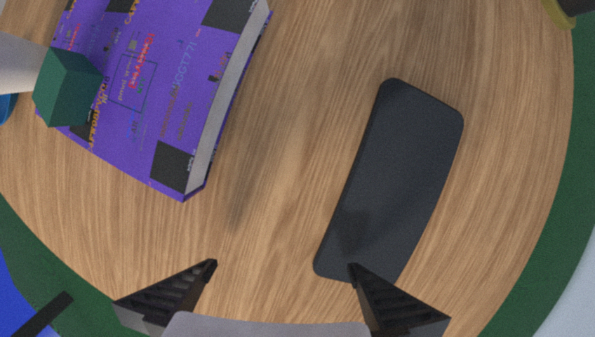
### Please estimate how far pixel <360, 46> lies from the phone at <391, 183>.
It comes to 90mm.

### From the camera, how far is the book at <161, 82>?
It's roughly 104mm from the lens.

### The block at <66, 88> — depth?
77mm, roughly.

### What's the depth of pixel <360, 46> in this frame?
I'd say 132mm.

